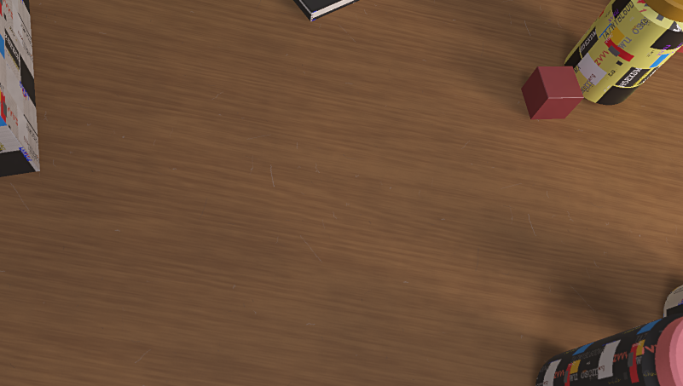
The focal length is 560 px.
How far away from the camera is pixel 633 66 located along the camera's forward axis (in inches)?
19.01

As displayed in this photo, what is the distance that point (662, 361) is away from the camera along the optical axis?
0.283m

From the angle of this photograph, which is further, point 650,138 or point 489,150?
point 650,138

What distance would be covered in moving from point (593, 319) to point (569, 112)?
0.190m

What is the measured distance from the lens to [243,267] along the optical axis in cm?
41.6

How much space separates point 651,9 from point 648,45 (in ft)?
0.100

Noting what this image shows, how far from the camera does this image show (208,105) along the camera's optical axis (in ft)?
1.550

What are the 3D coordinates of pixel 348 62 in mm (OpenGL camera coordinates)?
(6, 121, -515)

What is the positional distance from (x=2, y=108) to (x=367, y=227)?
269 mm

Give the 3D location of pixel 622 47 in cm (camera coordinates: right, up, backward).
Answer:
(23.8, 12.4, -47.3)

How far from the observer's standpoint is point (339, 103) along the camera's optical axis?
494mm

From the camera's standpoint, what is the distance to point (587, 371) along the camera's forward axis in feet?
1.128

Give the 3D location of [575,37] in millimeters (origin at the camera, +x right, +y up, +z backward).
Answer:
(240, 160, -574)

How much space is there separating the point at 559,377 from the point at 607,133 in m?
0.257

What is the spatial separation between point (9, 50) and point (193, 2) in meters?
0.171

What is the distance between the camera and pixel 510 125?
1.679ft

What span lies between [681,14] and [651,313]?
0.236m

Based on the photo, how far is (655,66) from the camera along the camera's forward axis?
48.5 cm

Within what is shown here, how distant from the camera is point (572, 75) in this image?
50.3 cm
